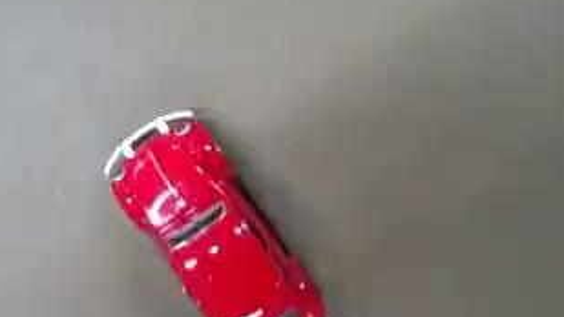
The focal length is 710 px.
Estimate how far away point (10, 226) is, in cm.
29.9
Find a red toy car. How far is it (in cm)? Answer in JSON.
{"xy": [176, 184], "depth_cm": 27.0}
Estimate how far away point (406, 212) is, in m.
0.296
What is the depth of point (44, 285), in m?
0.304
